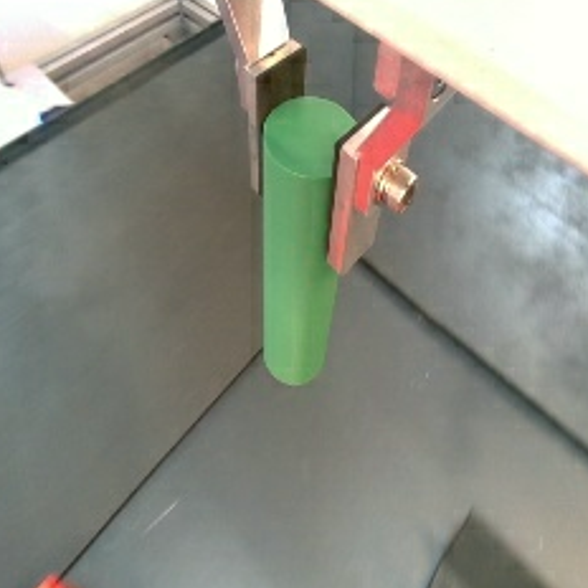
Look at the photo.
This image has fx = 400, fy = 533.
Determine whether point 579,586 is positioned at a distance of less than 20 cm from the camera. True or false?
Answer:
False
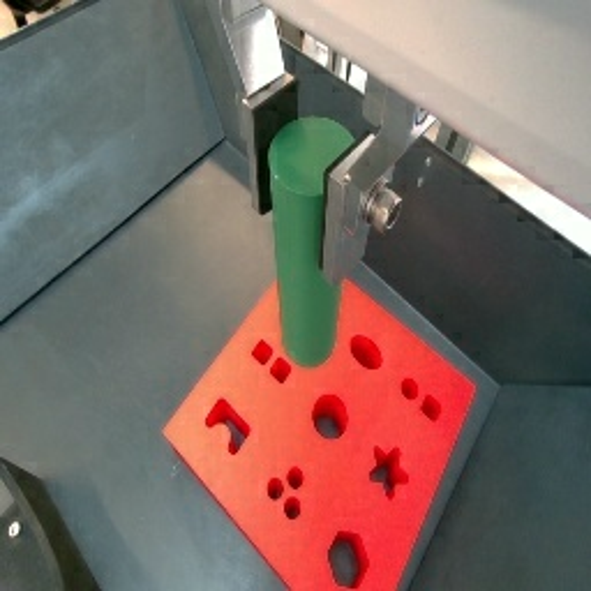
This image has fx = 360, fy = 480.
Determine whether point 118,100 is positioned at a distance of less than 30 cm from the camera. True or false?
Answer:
False
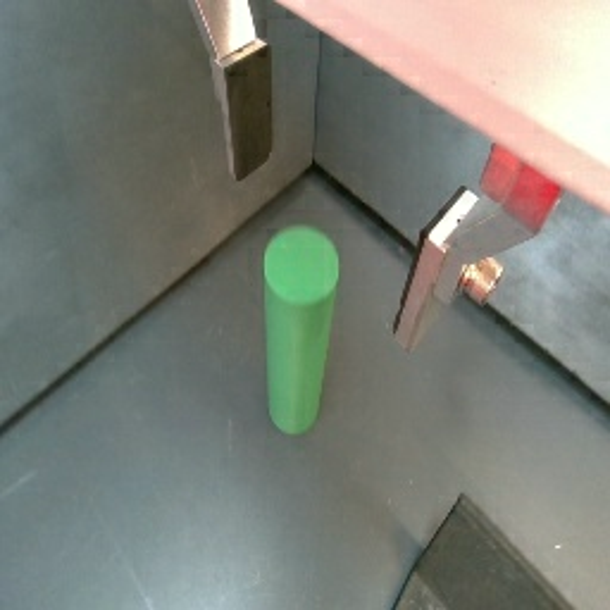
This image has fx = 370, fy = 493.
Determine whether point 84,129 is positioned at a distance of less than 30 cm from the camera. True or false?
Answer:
True
